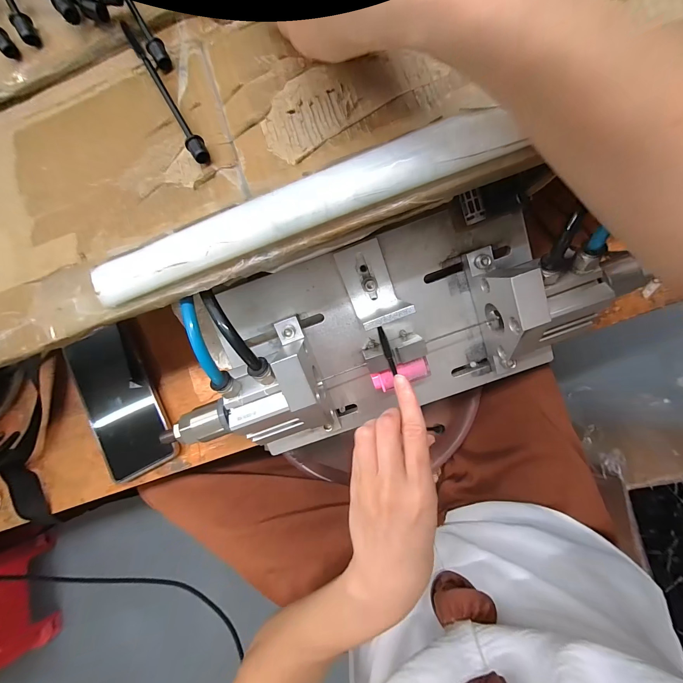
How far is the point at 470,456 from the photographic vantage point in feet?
1.446

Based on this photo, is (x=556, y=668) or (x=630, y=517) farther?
(x=630, y=517)

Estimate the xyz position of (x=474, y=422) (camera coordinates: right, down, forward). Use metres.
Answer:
(0.198, 0.121, 0.459)

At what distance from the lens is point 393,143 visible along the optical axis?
0.530 feet

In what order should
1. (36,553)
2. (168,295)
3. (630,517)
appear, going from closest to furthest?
(168,295) < (630,517) < (36,553)

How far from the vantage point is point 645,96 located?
0.107 m

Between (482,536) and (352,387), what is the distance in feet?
0.774

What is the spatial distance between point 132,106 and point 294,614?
1.362ft

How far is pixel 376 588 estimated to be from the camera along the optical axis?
208 mm

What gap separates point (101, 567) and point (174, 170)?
5.650 feet

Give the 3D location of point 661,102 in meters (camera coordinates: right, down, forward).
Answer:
(0.111, -0.083, 0.107)

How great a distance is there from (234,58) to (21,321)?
0.711ft

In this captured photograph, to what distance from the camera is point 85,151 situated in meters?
0.198

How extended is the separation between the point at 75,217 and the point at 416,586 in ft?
1.070

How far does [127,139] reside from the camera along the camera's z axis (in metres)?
0.196

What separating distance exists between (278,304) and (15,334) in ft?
0.569

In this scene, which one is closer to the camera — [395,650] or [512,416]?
[395,650]

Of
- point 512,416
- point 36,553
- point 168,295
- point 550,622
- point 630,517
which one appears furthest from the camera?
point 36,553

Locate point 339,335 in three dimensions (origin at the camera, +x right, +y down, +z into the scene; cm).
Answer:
(-0.2, -0.5, 27.2)

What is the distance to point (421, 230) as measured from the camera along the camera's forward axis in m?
0.253

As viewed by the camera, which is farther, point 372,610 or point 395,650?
point 395,650

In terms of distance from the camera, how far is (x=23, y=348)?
0.202 metres

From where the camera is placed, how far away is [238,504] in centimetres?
39.5
